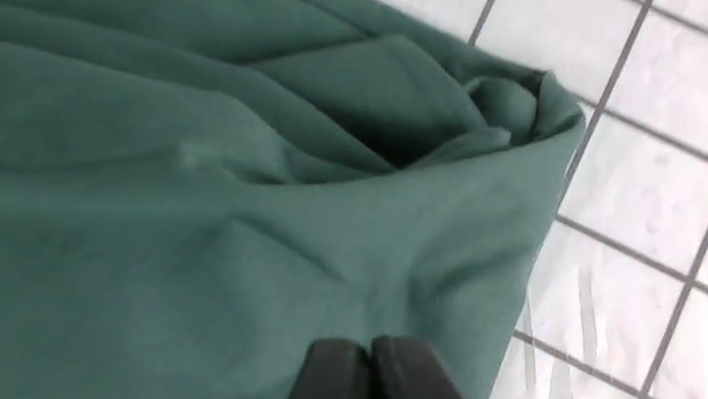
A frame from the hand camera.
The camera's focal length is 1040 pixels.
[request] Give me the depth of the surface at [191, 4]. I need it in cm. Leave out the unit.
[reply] 36.1
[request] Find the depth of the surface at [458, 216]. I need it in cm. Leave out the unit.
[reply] 30.6
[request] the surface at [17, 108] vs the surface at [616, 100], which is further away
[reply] surface at [616, 100]
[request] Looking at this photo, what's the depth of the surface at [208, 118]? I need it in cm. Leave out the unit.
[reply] 30.1
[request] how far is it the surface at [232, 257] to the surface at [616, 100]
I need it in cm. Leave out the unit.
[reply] 14.4
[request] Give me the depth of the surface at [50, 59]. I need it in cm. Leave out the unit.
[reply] 31.1
